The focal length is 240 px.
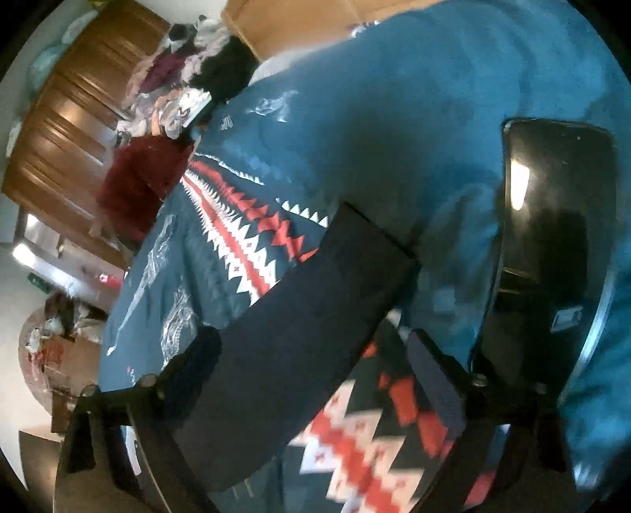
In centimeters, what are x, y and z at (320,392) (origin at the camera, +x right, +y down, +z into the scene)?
(0.5, 9.2, 15.6)

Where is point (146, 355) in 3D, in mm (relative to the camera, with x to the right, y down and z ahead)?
(-423, 230, 469)

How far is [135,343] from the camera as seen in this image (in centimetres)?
55.1

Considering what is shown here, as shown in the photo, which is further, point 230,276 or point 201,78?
point 201,78

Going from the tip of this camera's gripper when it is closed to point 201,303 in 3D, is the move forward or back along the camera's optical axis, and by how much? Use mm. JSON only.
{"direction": "forward", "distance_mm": 188}

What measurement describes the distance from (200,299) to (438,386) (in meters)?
0.332

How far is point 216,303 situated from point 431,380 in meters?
0.277

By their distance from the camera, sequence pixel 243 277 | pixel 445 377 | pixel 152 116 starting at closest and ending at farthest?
pixel 445 377, pixel 243 277, pixel 152 116

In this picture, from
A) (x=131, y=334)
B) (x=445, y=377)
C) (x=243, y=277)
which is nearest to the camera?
(x=445, y=377)

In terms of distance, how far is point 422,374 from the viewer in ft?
0.281

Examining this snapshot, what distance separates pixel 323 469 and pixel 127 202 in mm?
1355

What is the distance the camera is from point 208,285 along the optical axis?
1.053ft

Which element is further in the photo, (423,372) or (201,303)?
(201,303)

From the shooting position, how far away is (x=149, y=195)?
3.207ft

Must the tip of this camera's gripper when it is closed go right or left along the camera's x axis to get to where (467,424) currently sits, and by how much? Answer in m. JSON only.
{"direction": "right", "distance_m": 0.041}

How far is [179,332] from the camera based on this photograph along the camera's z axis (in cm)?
34.2

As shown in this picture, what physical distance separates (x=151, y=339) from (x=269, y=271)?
44.0 centimetres

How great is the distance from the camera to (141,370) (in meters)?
0.475

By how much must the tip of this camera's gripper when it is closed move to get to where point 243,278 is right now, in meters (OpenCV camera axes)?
(-0.084, -0.020, 0.148)

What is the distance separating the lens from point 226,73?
0.676 m

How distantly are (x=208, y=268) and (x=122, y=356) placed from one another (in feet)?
2.328

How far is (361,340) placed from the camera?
16.0cm

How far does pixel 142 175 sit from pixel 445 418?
1.332 meters

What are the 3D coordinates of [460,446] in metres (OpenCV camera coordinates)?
(0.037, 0.045, 0.038)

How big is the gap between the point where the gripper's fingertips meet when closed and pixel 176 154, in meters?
1.251

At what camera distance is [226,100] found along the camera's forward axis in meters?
0.746

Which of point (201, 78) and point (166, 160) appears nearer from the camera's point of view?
point (201, 78)
